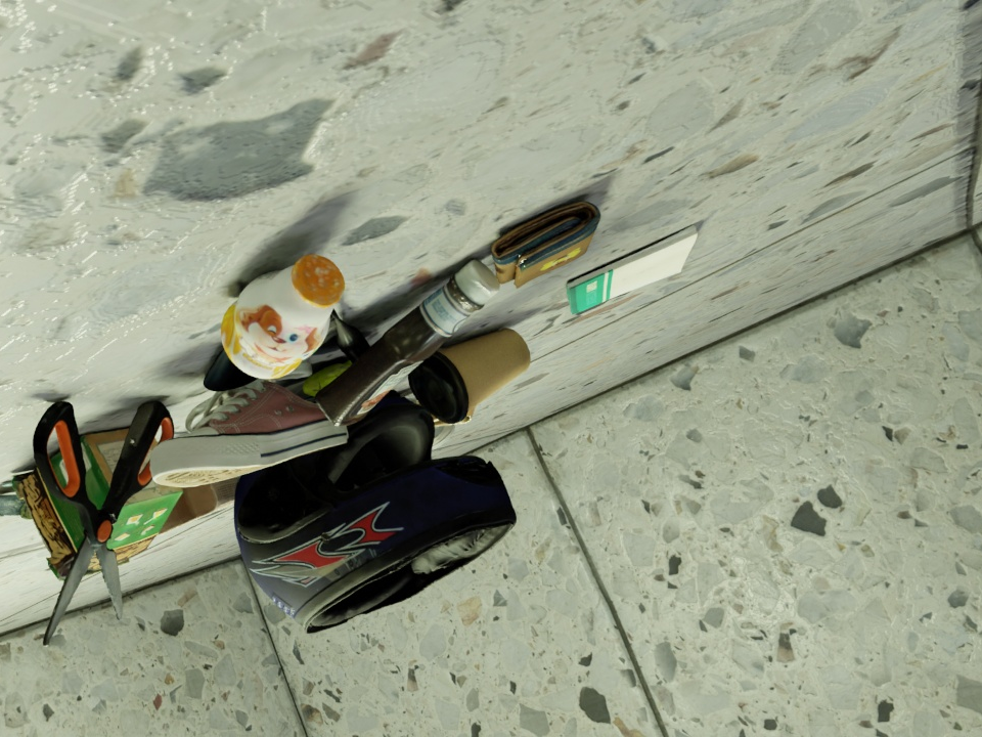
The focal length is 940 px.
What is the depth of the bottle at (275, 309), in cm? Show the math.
Opposite edges: (335, 263), (233, 365)
Actual size parallel to the image plane ≈ 9.5 cm
Size in pixels = √((335 − 233)² + (365 − 263)²) = 144 px
Distance = focal length × actual size / size in pixels = 940 × 9.5 / 144 = 62.0 cm
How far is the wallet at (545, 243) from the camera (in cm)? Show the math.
Opposite edges: (494, 268), (600, 215)
Actual size parallel to the image plane ≈ 10.0 cm
Size in pixels = √((600 − 494)² + (268 − 215)²) = 119 px
Distance = focal length × actual size / size in pixels = 940 × 10.0 / 119 = 79.0 cm
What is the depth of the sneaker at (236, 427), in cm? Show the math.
Opposite edges: (149, 467), (323, 411)
Actual size parallel to the image plane ≈ 17.0 cm
Size in pixels = √((323 − 149)² + (467 − 411)²) = 183 px
Distance = focal length × actual size / size in pixels = 940 × 17.0 / 183 = 87.3 cm
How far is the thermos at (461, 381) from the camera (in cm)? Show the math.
Opposite edges: (426, 410), (516, 332)
Actual size parallel to the image plane ≈ 14.4 cm
Size in pixels = √((516 − 426)² + (410 − 332)²) = 119 px
Distance = focal length × actual size / size in pixels = 940 × 14.4 / 119 = 113.7 cm
